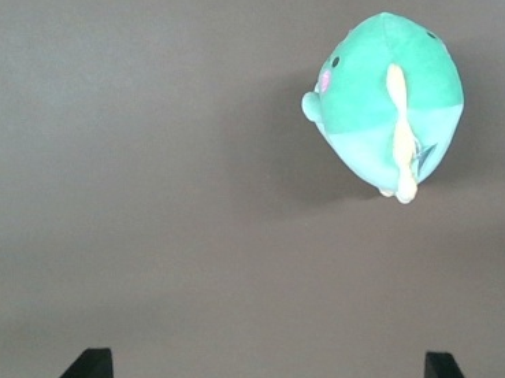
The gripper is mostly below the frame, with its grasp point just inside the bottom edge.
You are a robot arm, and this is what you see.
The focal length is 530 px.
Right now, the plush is 222 mm from the gripper tips.
